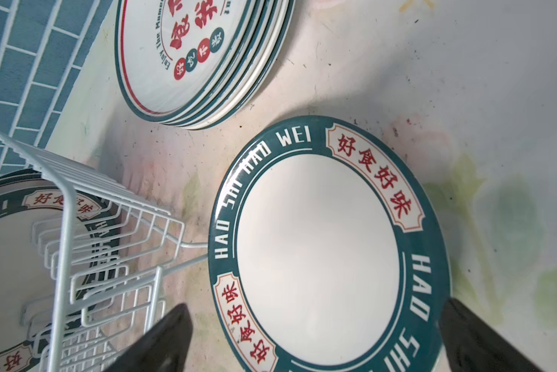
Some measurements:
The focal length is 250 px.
Query: Panning which way, right or left, would carry the dish rack at (x=109, y=256) out of view before it ever reaches the centre?
Result: right
Query: Would nudging the camera leftward bring the dish rack at (x=109, y=256) closer to the middle of the view?
Result: yes
